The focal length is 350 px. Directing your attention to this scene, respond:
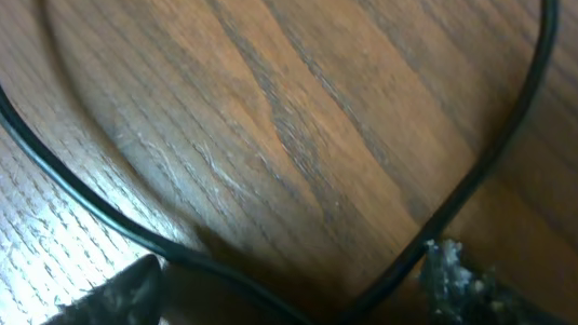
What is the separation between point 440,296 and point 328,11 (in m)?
0.09

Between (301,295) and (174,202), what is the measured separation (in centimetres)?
4.6

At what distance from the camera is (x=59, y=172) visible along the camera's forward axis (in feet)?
0.34

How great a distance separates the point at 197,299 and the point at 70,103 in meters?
0.07

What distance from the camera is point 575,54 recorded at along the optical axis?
10.7cm

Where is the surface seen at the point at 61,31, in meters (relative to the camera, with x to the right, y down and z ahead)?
(-0.073, -0.042, 0.110)

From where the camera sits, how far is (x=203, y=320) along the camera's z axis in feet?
0.33

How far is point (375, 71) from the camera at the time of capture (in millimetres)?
107

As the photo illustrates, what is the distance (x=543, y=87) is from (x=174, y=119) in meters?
0.11

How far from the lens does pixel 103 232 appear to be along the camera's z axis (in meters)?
0.10

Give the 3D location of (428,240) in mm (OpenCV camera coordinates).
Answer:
(40, 22, 101)

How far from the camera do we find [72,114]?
0.11 metres

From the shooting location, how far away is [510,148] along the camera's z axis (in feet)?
0.34

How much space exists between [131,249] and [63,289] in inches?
0.90

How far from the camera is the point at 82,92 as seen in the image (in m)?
0.11

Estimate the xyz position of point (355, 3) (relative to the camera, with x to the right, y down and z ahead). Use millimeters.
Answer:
(21, -50, 110)

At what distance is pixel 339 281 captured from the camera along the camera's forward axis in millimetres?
101
